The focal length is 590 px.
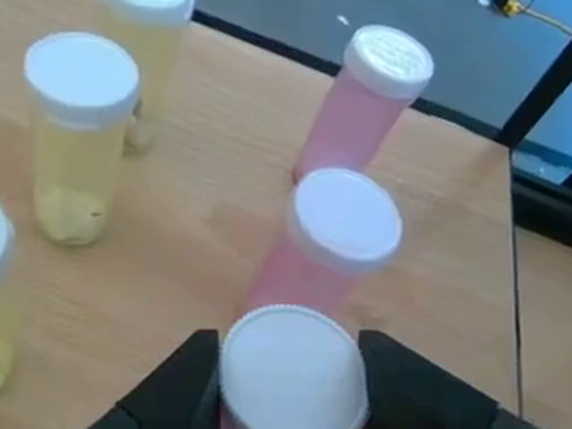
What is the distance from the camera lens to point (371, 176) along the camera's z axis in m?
0.232

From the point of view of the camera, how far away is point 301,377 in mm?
96

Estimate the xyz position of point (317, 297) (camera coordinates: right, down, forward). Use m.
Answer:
(0.008, 0.022, 0.152)

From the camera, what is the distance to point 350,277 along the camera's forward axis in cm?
14.0

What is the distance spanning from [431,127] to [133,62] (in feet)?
0.521

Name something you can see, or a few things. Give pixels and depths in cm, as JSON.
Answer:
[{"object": "pink bottle", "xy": [288, 382], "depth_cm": 9.4}]

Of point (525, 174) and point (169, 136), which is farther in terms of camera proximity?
point (525, 174)

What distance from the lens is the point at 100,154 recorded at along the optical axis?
142 millimetres

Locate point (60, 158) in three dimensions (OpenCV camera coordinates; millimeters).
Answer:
(-56, -14, 141)

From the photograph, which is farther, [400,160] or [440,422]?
[400,160]

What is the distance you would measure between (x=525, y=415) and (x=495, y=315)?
62 millimetres

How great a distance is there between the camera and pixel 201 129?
0.220m

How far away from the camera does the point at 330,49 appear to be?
195.5 cm

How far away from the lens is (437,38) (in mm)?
2211

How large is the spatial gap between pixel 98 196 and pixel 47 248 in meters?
0.028

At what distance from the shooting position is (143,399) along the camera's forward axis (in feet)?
0.232

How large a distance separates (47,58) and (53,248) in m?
0.063

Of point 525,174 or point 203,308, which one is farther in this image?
point 525,174
